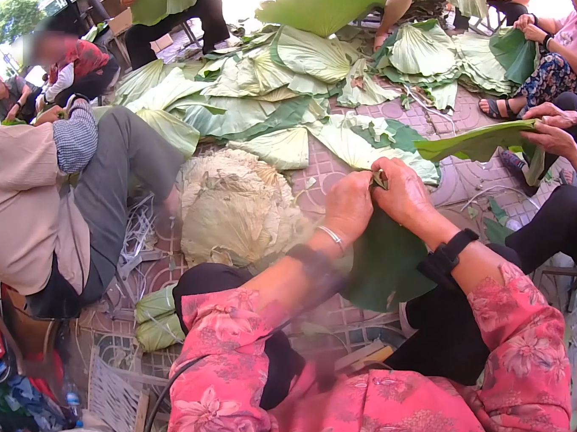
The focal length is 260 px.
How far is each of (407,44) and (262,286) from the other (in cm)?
117.9

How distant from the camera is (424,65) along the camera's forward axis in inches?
35.16

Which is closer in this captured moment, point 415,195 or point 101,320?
point 415,195

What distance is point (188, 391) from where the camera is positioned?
190 mm

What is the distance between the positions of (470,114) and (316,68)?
0.677 m

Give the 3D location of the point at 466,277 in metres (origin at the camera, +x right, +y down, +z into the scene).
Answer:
(0.221, 0.080, 0.264)

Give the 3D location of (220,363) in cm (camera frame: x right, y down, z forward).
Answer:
(-7.0, 15.2, 23.1)

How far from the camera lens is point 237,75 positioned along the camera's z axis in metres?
0.966

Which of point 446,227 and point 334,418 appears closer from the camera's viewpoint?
point 334,418

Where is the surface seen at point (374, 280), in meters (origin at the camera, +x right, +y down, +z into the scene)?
(0.132, 0.101, 0.380)

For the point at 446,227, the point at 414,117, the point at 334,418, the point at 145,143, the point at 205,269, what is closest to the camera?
the point at 334,418

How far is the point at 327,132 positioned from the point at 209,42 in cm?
98.9

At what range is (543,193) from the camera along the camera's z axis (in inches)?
24.64

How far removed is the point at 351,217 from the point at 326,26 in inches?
42.75

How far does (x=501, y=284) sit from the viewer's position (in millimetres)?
227

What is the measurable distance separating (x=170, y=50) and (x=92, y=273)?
1753 millimetres

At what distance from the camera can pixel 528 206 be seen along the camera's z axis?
636 millimetres

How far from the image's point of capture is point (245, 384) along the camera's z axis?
0.216 metres

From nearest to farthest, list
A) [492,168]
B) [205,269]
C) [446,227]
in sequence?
[446,227] → [205,269] → [492,168]

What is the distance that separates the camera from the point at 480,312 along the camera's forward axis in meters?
0.247

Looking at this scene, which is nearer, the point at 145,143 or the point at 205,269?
the point at 205,269

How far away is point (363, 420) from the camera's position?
211 mm

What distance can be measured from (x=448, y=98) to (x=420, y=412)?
1109 mm
